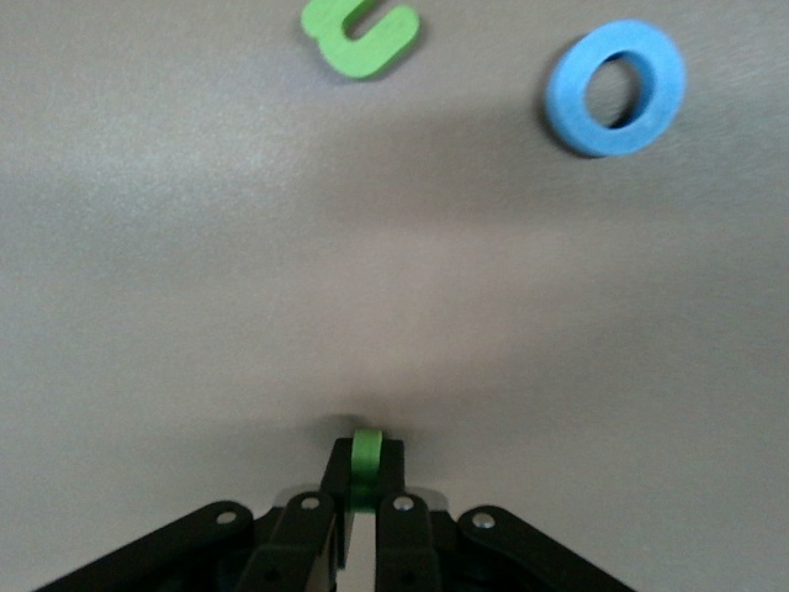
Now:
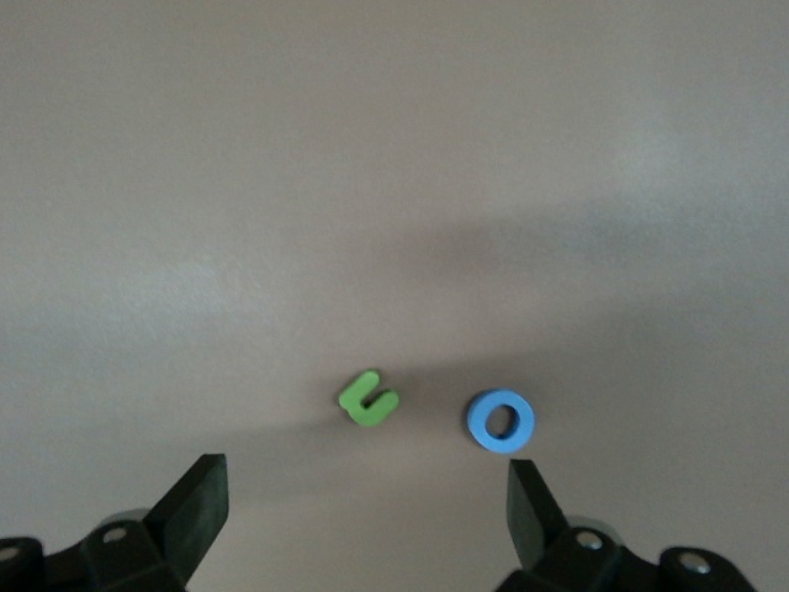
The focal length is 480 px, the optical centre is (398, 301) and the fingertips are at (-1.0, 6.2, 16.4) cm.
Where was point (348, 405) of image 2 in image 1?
[318, 26]
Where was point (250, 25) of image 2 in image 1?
out of view
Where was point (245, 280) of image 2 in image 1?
out of view
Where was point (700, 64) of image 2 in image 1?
out of view
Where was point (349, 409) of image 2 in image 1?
[321, 37]
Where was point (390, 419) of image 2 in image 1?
[401, 71]
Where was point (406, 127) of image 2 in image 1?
out of view
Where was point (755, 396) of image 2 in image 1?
out of view
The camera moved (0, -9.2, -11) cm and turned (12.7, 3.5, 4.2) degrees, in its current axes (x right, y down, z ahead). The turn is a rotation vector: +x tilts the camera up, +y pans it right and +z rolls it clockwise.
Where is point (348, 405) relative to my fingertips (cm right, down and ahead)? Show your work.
Same point in image 1: (318, 26)
Lens distortion: small
With the camera's turn undone = (318, 26) rotated by (-12.7, -3.5, -4.2) degrees = (281, 158)
Disparity in y = 158 − 405 = -247 px
Pixels from centre = 158 − 301 = -143 px
Depth = (focal length × move down − pixels from centre × move ahead) ÷ disparity = (480 × (-9.2) − (-143) × (-11)) ÷ (-247) = (-4416 − 1573) ÷ (-247) = -5989 ÷ (-247) = 24.2 cm
Right of the camera = (x − centre x) × depth ÷ focal length = (348 − 398) × 24.2 ÷ 480 = -2.5 cm
Down from the camera = (y − centre y) × depth ÷ focal length = (405 − 301) × 24.2 ÷ 480 = 5.2 cm
From the fingertips = (right, down, depth) − fingertips = (-2.5, 5.2, 24.2) − (-1.0, 6.2, 16.4) = (-1.5, -1.0, 7.8) cm
Between the fingers? no
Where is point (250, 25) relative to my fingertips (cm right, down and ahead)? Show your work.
Same point in image 1: out of view, so can't triangulate
Depth ≈ 23.4 cm
Right of the camera ≈ -7.3 cm
Down from the camera ≈ -13.6 cm
From the fingertips = (right, down, depth) − fingertips = (-7.3, -13.6, 23.4) − (-1.0, 6.2, 16.4) = (-6.3, -19.8, 7.0) cm
Between the fingers? no
